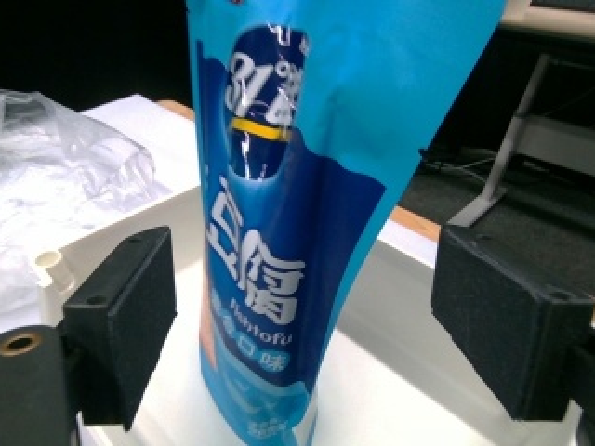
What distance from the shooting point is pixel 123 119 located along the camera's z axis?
24.43 inches

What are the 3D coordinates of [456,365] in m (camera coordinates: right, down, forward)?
(0.103, 0.093, 0.270)

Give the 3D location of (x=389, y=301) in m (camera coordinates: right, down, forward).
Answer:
(0.066, 0.057, 0.297)

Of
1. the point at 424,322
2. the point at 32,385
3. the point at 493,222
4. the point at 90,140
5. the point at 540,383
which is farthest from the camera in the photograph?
the point at 493,222

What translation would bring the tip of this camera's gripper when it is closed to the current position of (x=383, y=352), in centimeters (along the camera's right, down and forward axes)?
(6.3, 9.0, 19.4)

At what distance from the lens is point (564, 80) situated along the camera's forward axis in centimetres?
151.8

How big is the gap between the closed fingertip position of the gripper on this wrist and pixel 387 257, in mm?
189

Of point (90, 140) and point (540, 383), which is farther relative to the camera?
point (90, 140)

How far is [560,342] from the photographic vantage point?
7.1 cm

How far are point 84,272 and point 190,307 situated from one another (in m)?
0.09

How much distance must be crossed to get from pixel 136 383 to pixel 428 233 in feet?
1.37

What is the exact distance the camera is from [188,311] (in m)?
0.33

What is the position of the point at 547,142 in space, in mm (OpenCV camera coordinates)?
(903, -293, 1522)

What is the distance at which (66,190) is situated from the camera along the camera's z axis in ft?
1.47

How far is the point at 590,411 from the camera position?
0.07 m

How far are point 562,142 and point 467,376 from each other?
5.047 feet

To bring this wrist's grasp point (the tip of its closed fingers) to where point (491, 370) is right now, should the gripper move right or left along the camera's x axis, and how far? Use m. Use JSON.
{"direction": "right", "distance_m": 0.038}

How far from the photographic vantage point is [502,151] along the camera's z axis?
1.59 metres

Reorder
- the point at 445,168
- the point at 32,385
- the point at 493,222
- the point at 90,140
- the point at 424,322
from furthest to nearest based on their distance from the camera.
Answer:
the point at 445,168
the point at 493,222
the point at 90,140
the point at 424,322
the point at 32,385

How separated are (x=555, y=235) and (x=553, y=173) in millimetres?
401

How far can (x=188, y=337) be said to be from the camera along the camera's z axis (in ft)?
1.02

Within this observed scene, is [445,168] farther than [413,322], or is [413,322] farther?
[445,168]

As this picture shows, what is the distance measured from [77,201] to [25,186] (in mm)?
75

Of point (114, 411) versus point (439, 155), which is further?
point (439, 155)

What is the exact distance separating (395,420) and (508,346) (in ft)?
0.74

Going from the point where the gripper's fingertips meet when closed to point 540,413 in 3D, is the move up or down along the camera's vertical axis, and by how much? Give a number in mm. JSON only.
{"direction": "down", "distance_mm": 27}

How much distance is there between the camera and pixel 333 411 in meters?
0.28
